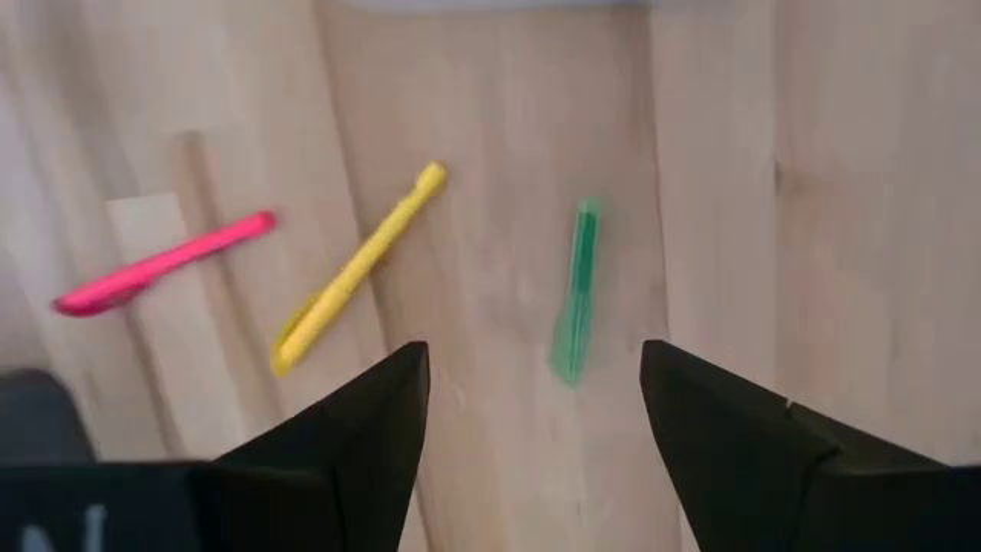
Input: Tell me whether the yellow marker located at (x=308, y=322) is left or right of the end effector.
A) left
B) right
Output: A
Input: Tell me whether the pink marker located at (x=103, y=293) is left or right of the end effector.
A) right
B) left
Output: B
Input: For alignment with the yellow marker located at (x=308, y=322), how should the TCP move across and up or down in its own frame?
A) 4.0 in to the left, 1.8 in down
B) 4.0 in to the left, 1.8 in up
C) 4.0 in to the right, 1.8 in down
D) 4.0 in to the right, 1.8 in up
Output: A
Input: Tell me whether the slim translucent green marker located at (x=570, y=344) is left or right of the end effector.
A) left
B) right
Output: B
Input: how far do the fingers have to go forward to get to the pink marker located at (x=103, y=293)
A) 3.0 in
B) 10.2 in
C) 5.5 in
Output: C
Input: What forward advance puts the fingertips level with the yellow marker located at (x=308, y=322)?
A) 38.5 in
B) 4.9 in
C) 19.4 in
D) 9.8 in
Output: B
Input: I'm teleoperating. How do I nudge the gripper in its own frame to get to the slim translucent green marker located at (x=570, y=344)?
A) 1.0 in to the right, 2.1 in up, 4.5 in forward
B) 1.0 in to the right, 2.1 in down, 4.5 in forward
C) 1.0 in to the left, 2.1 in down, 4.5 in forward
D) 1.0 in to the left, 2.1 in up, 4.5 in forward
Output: B
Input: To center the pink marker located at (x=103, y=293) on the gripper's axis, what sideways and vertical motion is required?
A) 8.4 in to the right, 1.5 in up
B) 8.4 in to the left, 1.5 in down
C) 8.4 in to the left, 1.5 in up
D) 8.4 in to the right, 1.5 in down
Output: B
